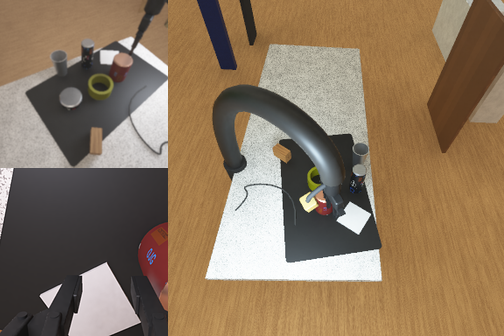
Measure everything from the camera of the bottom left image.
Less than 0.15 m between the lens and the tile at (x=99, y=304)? no
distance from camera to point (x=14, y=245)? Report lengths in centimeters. approximately 25.6 cm
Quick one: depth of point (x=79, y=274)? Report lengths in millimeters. approximately 261 mm
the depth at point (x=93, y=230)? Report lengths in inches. approximately 9.4 in
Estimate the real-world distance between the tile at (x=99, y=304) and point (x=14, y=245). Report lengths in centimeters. approximately 12.5 cm
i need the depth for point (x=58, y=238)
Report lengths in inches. approximately 9.7 in
